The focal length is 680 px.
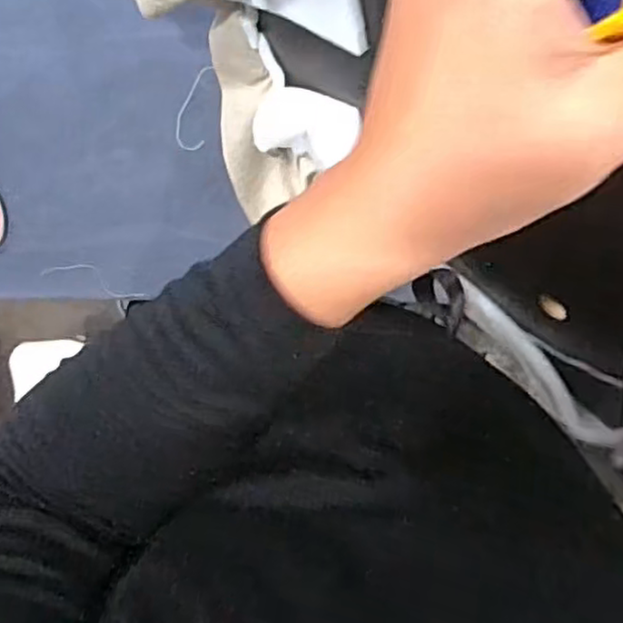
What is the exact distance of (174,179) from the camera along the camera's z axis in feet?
2.282

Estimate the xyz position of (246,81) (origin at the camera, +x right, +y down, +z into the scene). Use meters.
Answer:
(-0.064, -0.227, 0.635)

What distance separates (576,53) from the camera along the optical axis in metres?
0.203

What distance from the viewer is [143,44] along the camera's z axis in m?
0.666

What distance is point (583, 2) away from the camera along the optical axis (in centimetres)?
20.0

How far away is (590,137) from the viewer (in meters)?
0.212

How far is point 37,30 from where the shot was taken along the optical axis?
66.2 cm

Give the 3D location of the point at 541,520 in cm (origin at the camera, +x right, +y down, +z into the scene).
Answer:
(10.7, 9.6, 40.7)

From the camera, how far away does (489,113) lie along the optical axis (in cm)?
20.7

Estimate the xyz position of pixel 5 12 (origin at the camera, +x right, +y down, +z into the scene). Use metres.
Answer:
(-0.334, -0.328, 0.649)

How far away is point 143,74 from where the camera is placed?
672mm

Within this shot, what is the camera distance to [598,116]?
0.684 feet
